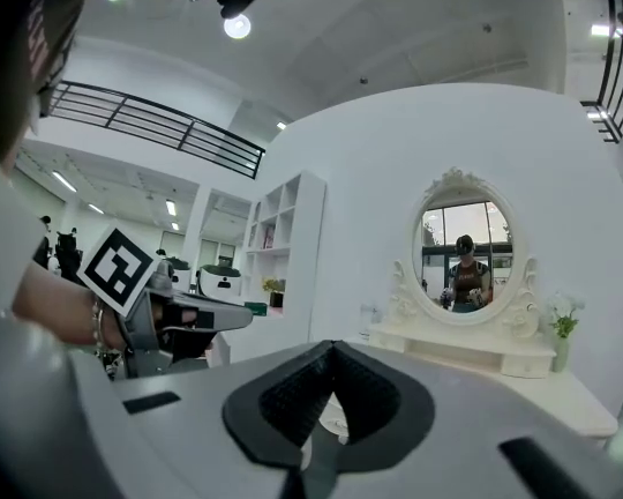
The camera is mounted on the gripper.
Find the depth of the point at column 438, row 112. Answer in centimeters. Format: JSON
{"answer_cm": 75.1}
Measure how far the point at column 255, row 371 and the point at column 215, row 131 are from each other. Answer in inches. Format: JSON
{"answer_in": 173.8}
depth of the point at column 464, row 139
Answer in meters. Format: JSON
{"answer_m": 0.621}
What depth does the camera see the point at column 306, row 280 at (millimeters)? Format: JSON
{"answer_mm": 1299}
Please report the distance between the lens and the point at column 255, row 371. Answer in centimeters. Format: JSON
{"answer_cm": 7.0}
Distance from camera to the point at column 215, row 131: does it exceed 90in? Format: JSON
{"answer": true}
